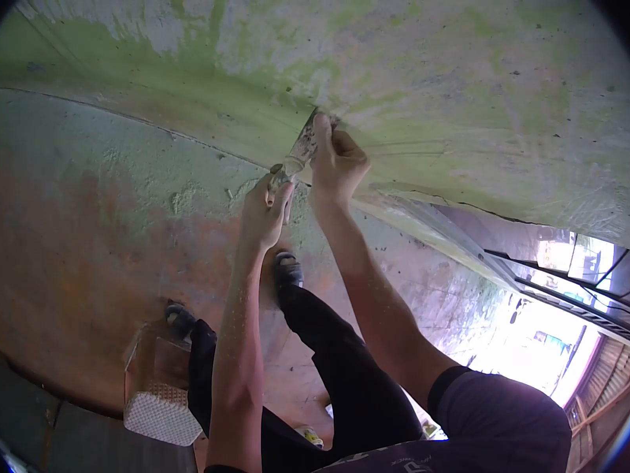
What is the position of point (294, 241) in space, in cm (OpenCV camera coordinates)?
(-8.4, 2.0, 98.2)

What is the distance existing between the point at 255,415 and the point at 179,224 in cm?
69.0

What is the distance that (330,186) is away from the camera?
29.4 cm

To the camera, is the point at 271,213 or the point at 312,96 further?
the point at 271,213

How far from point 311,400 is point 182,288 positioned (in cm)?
102.1

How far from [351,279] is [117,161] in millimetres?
844

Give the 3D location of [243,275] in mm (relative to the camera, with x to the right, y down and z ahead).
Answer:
(-102, 55, 333)

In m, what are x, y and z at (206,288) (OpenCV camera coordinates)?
(-0.409, 0.195, 0.832)

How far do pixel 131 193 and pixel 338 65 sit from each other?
809 millimetres

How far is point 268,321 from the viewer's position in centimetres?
98.3

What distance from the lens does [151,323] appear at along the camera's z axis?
0.732m

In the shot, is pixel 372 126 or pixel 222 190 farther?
pixel 222 190

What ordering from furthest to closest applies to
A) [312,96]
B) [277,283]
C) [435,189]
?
[277,283]
[435,189]
[312,96]

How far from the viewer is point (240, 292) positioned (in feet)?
1.069

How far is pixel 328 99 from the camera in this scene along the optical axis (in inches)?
9.61

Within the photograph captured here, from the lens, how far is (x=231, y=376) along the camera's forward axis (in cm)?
27.8

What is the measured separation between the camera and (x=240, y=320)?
31.4 cm

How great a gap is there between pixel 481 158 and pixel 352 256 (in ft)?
0.684

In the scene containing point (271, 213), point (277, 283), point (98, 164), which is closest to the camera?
point (271, 213)

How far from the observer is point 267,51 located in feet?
0.576

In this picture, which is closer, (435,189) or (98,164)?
(435,189)

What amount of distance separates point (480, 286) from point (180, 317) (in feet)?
8.071

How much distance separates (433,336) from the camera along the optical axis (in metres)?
1.701
